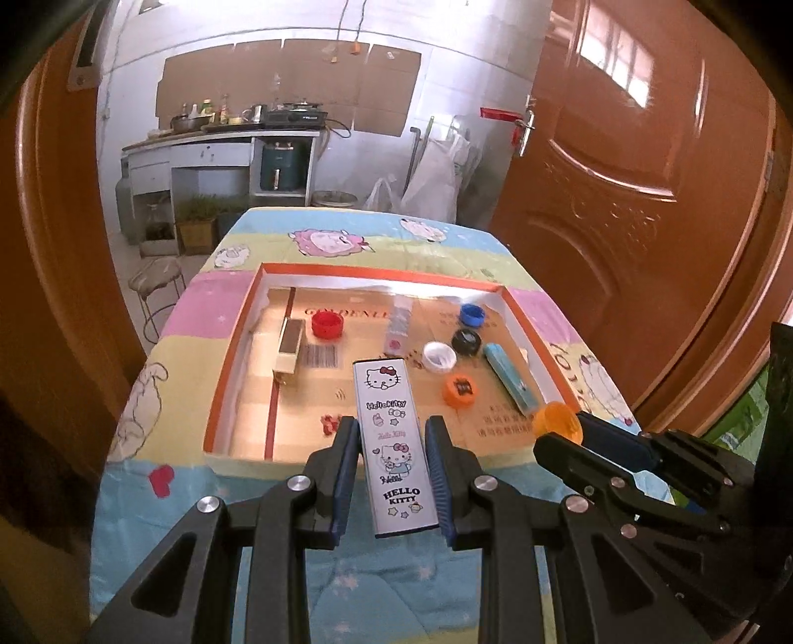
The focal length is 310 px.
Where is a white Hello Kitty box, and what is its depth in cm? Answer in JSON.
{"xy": [392, 446], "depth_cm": 11.5}
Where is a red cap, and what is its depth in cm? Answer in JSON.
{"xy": [327, 327], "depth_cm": 27.0}
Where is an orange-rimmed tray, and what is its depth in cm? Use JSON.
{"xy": [228, 367], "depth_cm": 20.7}
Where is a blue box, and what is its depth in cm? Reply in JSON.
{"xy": [511, 379], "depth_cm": 27.1}
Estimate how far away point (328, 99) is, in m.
1.423
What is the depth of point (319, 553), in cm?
14.9
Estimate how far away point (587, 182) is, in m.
0.587
